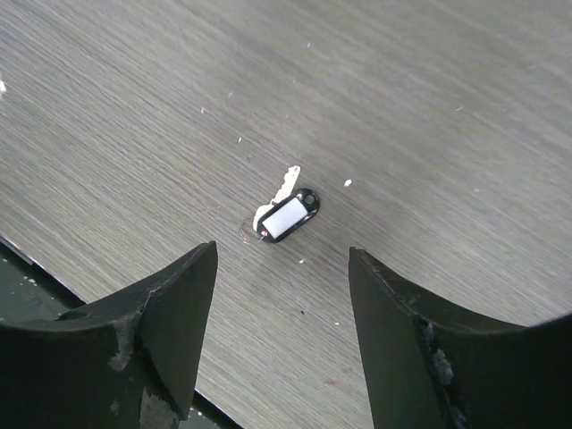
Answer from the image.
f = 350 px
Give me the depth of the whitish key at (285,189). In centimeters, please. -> Around 24.0 centimeters.
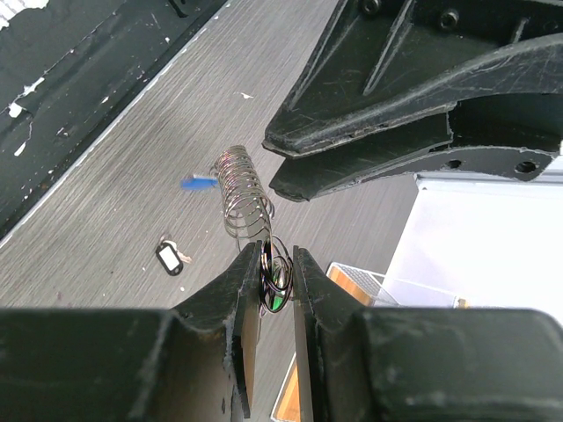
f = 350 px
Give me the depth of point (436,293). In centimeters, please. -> Around 80.4 centimeters.
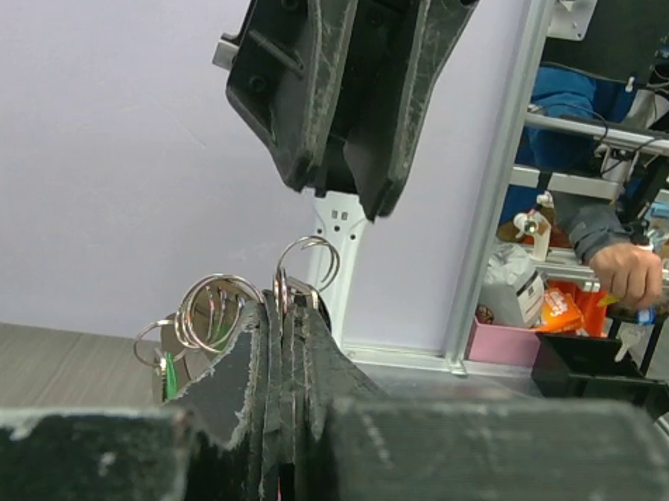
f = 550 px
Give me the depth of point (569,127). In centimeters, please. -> Around 85.5 centimeters.
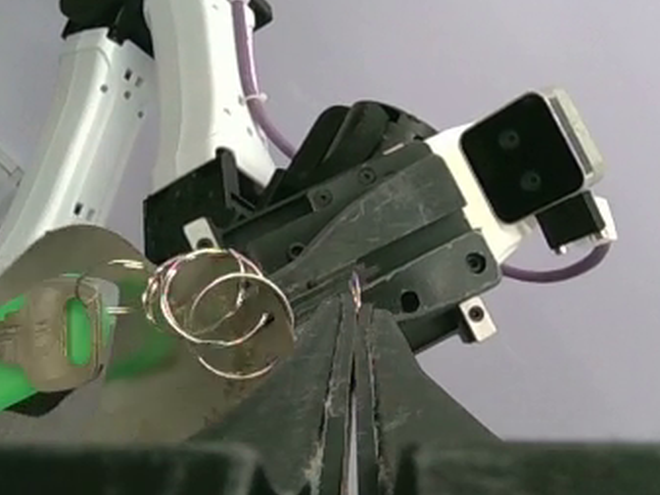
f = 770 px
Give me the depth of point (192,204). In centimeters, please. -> Around 39.3 centimeters.
